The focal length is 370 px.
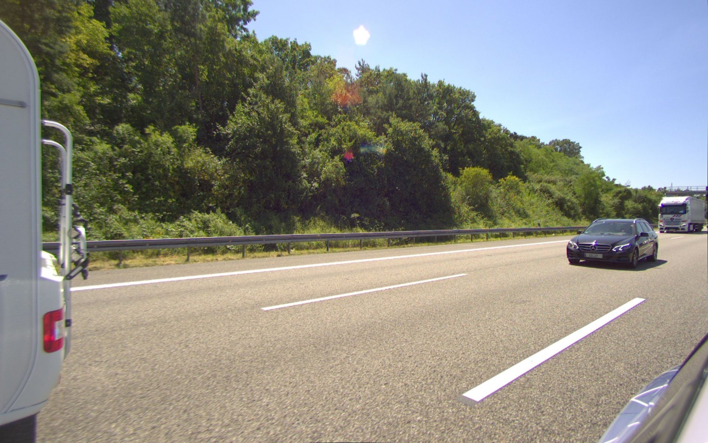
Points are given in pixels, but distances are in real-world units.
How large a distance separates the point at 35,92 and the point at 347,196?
2107 cm

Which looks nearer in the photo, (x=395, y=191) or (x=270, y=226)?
(x=270, y=226)

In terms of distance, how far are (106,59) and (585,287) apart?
880cm

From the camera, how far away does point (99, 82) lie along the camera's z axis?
215 cm

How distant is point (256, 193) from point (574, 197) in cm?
4145

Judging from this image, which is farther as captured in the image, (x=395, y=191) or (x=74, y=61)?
(x=395, y=191)

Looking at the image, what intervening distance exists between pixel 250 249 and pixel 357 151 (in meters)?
11.5

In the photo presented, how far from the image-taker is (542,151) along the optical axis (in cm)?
6341

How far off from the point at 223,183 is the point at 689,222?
48396 millimetres

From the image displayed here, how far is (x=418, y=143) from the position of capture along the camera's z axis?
82.0 feet

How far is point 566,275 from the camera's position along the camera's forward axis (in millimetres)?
9120

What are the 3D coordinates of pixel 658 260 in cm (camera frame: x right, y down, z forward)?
(1057, 143, 1254)

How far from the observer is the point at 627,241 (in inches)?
437

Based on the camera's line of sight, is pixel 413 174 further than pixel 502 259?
Yes

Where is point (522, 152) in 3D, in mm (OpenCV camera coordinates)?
(25251, -9086, 53458)

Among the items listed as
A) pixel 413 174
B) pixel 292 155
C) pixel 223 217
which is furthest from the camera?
pixel 413 174

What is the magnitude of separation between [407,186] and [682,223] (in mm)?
36175

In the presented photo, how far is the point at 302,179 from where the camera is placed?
20.7m

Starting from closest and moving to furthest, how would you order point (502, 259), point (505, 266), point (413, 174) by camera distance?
point (505, 266), point (502, 259), point (413, 174)

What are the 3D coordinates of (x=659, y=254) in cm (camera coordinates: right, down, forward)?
(1220, 142, 1440)

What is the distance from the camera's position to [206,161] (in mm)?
17382

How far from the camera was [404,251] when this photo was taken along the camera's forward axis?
15489 mm

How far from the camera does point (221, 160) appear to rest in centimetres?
1862
